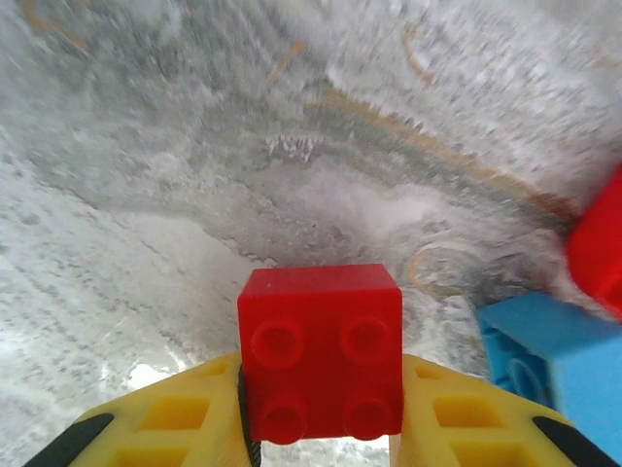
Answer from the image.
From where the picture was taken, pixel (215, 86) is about 9.4 cm away.
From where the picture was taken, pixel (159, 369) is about 10.3 cm away.
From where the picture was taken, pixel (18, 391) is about 10.1 cm away.
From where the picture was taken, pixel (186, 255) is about 9.9 cm away.
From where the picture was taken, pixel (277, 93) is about 9.6 cm away.
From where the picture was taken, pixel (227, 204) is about 9.9 cm away.
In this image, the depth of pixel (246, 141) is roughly 9.7 cm.
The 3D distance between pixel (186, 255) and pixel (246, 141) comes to 3.3 cm.
